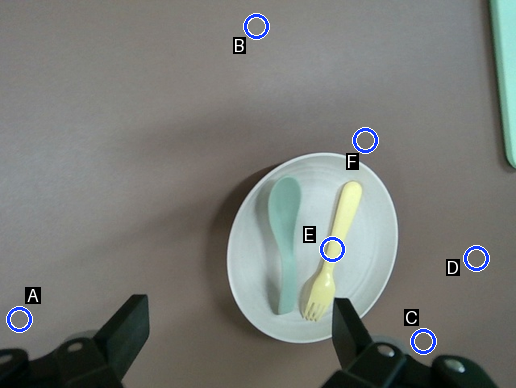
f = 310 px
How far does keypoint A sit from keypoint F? Approx. 37.5 cm
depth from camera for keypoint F Approx. 35.7 cm
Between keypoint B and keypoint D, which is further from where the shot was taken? Keypoint D
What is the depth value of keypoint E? Approx. 34.5 cm
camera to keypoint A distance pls Approx. 25.8 cm
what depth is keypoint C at Approx. 42.7 cm
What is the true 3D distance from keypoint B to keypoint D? Approx. 43.0 cm
